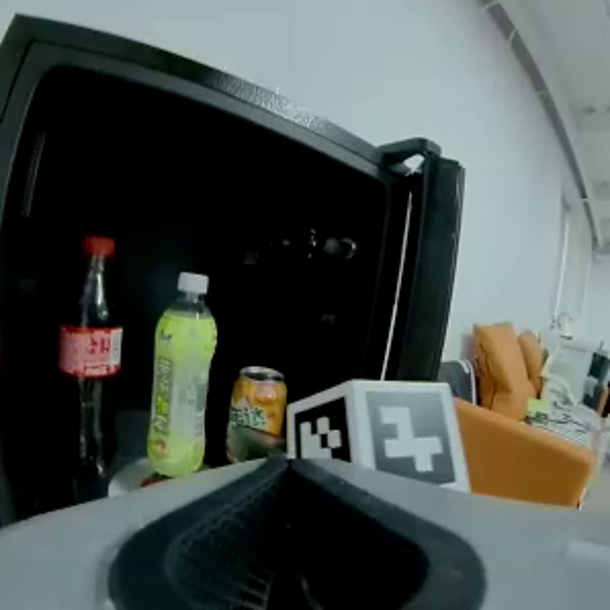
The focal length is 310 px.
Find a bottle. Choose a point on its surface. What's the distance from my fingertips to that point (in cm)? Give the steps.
Where the fingertips would meet: at (309, 450), depth ≈ 11.0 cm
Bottle: at (189, 332), depth ≈ 29.9 cm
Ahead = object depth − fingertip depth = 29.9 − 11.0 = 18.9 cm
Right of the fingertips ≈ -10.6 cm
Down from the fingertips ≈ -2.9 cm
Total distance = √(ahead² + right² + down²) = √(18.9² + (-10.6)² + (-2.9)²) = 21.9 cm
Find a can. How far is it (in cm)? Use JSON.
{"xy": [256, 414], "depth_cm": 33.7}
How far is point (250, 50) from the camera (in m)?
0.570
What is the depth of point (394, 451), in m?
0.143
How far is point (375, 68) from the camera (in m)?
0.782
